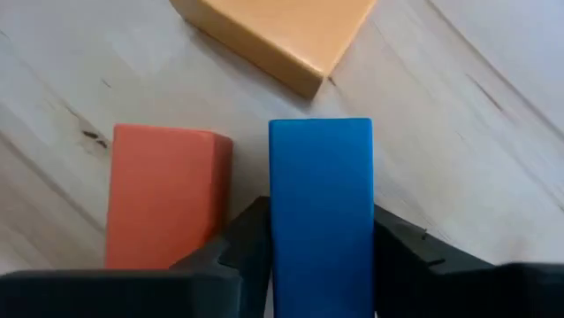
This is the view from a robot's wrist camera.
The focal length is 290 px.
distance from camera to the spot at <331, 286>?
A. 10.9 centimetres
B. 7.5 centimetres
B.

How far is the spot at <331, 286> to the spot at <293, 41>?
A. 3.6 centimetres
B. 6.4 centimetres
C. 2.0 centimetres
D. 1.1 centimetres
B.

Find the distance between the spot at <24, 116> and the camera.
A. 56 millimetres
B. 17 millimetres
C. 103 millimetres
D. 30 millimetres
C.

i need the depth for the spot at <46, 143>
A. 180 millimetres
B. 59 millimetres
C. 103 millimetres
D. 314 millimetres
C.

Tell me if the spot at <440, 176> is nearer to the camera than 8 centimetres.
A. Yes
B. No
B.

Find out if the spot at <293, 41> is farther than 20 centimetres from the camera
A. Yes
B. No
B.

